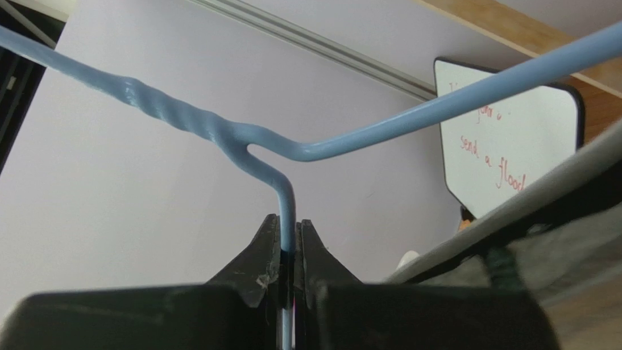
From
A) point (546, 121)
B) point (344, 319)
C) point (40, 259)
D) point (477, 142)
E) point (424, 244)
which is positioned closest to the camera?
point (344, 319)

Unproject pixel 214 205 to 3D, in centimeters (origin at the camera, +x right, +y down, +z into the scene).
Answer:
(-21.3, 6.8, 79.0)

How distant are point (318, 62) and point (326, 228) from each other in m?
0.38

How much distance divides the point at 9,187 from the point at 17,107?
2.19m

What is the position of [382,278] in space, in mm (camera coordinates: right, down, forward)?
(167, 243, 858)

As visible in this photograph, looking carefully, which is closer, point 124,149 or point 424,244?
point 124,149

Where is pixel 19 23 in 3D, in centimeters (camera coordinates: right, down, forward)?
(-172.9, -90.1, 208.7)

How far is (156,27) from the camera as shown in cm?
78.1

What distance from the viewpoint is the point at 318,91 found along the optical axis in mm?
847

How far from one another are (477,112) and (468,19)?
327 mm

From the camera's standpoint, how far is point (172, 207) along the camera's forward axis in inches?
30.44

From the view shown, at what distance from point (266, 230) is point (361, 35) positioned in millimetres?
722

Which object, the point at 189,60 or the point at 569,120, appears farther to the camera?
the point at 189,60

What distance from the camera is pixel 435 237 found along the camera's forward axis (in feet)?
2.91

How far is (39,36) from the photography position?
2140mm

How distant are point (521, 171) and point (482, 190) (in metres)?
0.15

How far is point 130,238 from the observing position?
0.75 m

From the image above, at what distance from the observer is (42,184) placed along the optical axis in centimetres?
72.3

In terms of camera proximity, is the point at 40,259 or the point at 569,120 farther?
the point at 40,259

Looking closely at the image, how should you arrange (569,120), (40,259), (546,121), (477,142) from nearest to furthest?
(569,120), (546,121), (477,142), (40,259)

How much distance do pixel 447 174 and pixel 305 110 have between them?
0.35m

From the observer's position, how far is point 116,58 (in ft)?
2.50

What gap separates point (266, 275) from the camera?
86 millimetres
